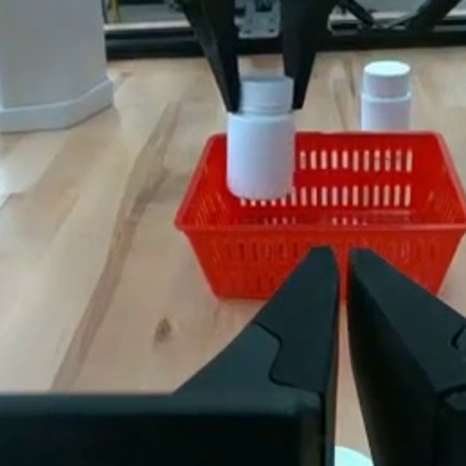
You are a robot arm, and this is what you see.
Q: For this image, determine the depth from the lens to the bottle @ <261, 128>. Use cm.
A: Roughly 33.1 cm from the viewpoint.
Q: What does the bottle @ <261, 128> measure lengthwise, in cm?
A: It measures roughly 7.1 cm.
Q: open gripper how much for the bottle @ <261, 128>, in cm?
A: Around 3.8 cm, I'd say.
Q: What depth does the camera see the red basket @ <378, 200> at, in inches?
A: Approximately 15.9 in.
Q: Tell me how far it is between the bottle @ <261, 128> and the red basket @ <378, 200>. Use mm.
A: ~114 mm
